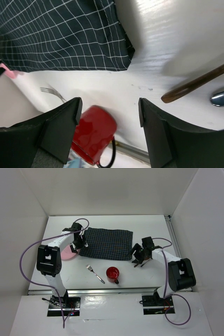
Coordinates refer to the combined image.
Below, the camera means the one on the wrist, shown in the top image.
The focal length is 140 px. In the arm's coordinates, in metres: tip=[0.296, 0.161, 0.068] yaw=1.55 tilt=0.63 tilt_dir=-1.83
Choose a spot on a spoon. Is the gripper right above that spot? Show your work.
Spoon: pixel (192, 86)
Where the gripper would land: (134, 75)
Gap right in the image: about 0.067 m
Gap up in the image: about 0.021 m (measured parallel to the ground, though from here the point appears below the landing spot)
Image right, in the arm's axes = (cos(yaw), sin(yaw)) = (cos(1.55), sin(1.55)) = (0.021, 1.000)
Image up, in the arm's axes = (-sin(yaw), cos(yaw)) = (-1.000, 0.021)
Move = gap right * image right + gap up * image up = 0.067 * (0.021, 1.000) + 0.021 * (-1.000, 0.021) = (-0.020, 0.067) m
Target = tip + move = (0.296, 0.161) + (-0.020, 0.067) = (0.276, 0.228) m
Distance to move = sqrt((-0.020)^2 + 0.067^2) = 0.070 m
Lined up (within 0.02 m)? 0.070 >= 0.02, so no
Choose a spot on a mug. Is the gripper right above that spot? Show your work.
Mug: pixel (95, 134)
Where the gripper would land: (134, 75)
Gap right in the image: about -0.040 m
Gap up in the image: about -0.124 m
Image right, in the arm's axes = (cos(yaw), sin(yaw)) = (cos(1.55), sin(1.55)) = (0.021, 1.000)
Image up, in the arm's axes = (-sin(yaw), cos(yaw)) = (-1.000, 0.021)
Move = gap right * image right + gap up * image up = -0.040 * (0.021, 1.000) + (-0.124) * (-1.000, 0.021) = (0.123, -0.043) m
Target = tip + move = (0.296, 0.161) + (0.123, -0.043) = (0.419, 0.118) m
Distance to move = sqrt(0.123^2 + (-0.043)^2) = 0.130 m
Lined up (within 0.02 m)? 0.130 >= 0.02, so no
